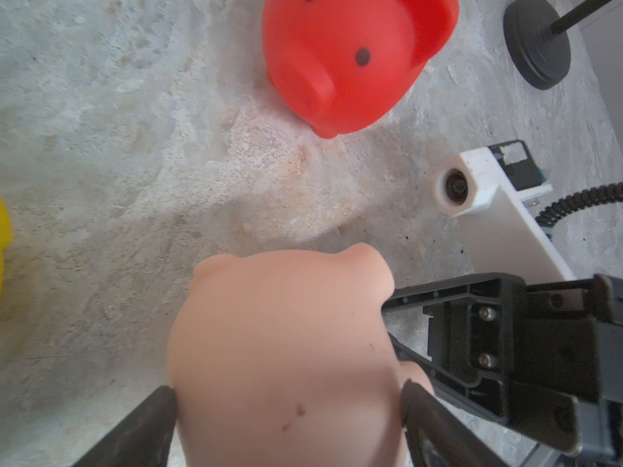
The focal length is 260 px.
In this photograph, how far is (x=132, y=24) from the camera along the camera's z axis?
0.531 ft

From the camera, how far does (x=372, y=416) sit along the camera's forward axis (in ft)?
0.27

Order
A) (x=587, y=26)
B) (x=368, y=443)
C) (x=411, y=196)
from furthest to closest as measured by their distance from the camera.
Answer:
1. (x=587, y=26)
2. (x=411, y=196)
3. (x=368, y=443)

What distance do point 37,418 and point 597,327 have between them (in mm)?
253

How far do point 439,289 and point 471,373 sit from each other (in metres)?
0.04

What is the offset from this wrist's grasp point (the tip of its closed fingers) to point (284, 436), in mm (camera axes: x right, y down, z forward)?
(0, 2, -17)

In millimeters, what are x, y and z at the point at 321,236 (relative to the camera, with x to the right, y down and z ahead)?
(7, 3, 198)

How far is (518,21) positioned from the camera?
0.36 meters

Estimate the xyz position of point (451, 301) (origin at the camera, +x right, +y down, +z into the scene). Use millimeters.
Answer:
(75, 35, 147)

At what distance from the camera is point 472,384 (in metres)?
0.13

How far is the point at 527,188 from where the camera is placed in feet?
0.53

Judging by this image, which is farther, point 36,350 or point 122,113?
point 122,113

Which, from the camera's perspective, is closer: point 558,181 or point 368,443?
point 368,443

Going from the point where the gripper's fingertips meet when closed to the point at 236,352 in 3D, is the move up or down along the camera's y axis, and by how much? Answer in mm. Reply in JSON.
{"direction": "up", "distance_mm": 19}

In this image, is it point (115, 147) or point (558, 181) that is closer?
point (115, 147)

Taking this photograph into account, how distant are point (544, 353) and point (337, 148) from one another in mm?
169

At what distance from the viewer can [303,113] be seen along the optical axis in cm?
16.3

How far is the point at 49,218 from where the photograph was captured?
127 millimetres

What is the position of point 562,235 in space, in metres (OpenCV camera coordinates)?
(0.306, 0.003, 0.351)

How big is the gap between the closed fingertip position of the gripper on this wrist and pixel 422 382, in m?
0.05

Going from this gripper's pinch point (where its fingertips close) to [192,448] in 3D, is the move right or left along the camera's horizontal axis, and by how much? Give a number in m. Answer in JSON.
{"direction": "left", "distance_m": 0.030}

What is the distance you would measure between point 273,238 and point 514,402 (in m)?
0.15

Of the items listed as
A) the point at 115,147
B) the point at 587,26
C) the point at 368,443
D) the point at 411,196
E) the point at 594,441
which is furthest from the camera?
the point at 587,26

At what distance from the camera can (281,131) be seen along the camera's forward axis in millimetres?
196

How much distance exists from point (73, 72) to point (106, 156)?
49 mm

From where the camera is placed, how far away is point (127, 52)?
0.517 ft

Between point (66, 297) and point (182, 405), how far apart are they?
0.10m
